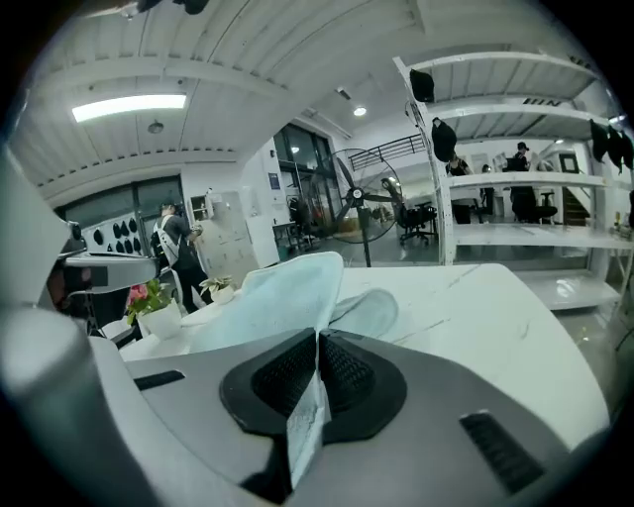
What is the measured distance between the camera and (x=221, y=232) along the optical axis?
225.5cm

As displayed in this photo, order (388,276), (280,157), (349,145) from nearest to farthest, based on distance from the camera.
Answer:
1. (388,276)
2. (280,157)
3. (349,145)

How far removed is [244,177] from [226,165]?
46.1 centimetres

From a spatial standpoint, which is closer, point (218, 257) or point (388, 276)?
point (388, 276)

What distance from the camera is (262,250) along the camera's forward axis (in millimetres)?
2808

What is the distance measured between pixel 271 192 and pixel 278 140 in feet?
7.089

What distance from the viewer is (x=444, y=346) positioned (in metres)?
0.122

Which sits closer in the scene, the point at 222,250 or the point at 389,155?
the point at 222,250

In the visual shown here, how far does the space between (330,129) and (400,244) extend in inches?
236.76

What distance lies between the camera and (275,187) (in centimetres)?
353.4

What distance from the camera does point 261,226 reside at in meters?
2.799

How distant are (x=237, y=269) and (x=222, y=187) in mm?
1699

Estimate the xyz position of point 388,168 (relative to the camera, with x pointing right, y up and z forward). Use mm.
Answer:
(576, 713, 1047)

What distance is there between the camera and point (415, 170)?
4919mm

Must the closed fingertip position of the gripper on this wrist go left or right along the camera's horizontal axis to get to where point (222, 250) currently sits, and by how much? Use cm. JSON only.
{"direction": "left", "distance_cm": 159.5}

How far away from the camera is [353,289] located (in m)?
0.310

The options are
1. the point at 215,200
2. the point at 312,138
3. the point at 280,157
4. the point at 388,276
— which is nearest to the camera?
the point at 388,276

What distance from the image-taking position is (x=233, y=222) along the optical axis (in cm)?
240.4

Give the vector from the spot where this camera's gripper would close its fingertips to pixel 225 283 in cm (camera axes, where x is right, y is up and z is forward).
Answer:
(-23.7, -1.9, 24.9)

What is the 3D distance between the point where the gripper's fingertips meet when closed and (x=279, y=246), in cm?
335.0

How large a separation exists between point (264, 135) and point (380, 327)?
10.300 feet

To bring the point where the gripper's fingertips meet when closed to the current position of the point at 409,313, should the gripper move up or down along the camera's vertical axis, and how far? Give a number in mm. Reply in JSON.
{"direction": "down", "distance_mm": 32}

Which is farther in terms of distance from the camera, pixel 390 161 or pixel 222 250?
pixel 390 161

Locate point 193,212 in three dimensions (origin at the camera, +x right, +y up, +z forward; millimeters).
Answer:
(-1963, 701, 1923)

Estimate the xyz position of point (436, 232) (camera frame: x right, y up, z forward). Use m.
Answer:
(2.085, 0.430, 2.217)

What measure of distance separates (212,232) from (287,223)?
1705 millimetres

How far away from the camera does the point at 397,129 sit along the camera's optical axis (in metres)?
4.614
